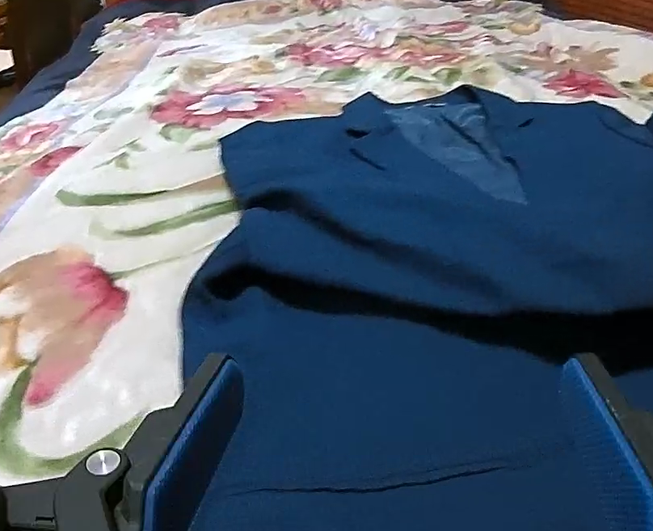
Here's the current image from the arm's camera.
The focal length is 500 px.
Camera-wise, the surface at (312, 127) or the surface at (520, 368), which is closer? surface at (520, 368)
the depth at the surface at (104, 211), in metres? 0.389
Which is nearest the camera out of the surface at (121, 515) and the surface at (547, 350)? surface at (121, 515)
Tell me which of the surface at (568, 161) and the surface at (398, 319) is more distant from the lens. surface at (568, 161)
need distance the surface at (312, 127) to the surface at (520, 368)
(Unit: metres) 0.344
